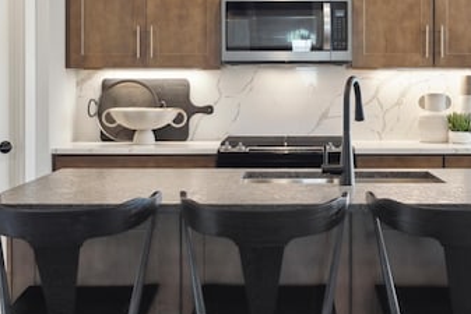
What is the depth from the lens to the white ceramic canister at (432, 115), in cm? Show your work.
Opposite edges: (434, 92), (434, 143)
Actual span across the view ≈ 30.4 cm
Span in the image = 143 - 92 = 51 px
Focal length ≈ 780 px
Depth = focal length · actual span / span in the image = 780 · 30.4 / 51 = 464.9 cm
